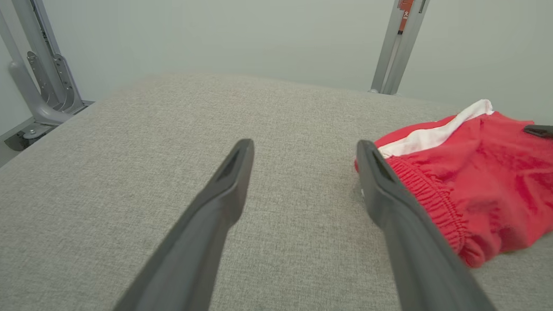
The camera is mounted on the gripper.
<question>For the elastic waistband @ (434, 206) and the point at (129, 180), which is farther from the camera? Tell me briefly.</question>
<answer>The point at (129, 180), by depth.</answer>
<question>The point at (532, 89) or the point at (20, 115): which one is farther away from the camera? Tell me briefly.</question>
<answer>The point at (20, 115) is deeper.</answer>
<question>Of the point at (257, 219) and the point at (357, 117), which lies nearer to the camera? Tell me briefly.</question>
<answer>The closer one is the point at (257, 219).</answer>
